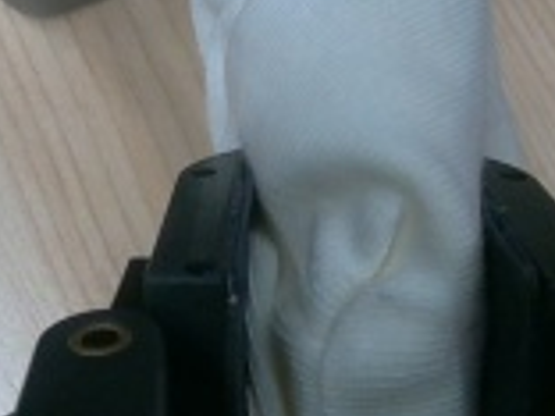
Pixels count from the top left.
Q1. I want to know how far the white cloth at (357,200) is from the spot at (478,396). [inches] A rough figure will do. Don't use digits.
A1. One inch.

Q2. I want to know how far the spot at (467,30) is from the spot at (37,190). [inches] A rough figure will do. Don't use digits.
A2. Five inches.

Q3. I want to know how far the spot at (80,300) is from the spot at (286,375). [inches] A rough figure will do. Don't use digits.
A3. Four inches.

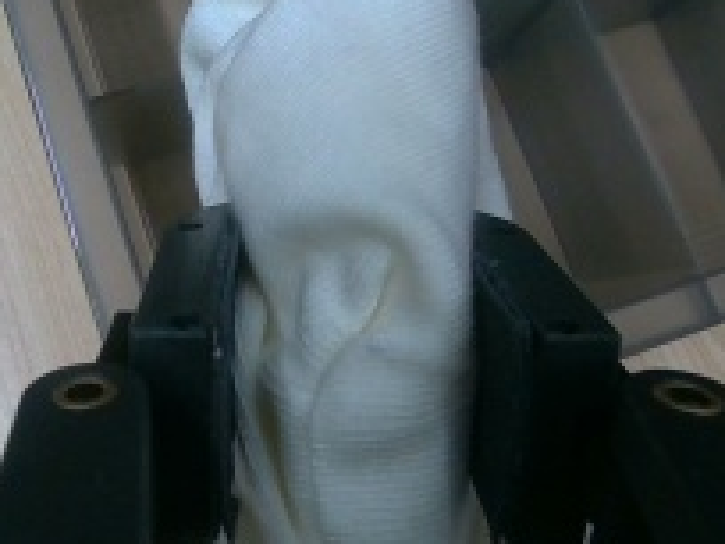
Q4. I want to know how far the spot at (335,414) is from the spot at (44,8). [inches] A rough figure will do. Don't use digits.
A4. Four inches.

Q5. I want to know how far the spot at (65,410) is from the spot at (122,154). [inches] A rough figure will do. Don't use digits.
A5. Five inches.

Q6. I want to know how far the spot at (303,208) is from the spot at (698,122). [inches] A rough figure will do. Don't use digits.
A6. Eight inches.

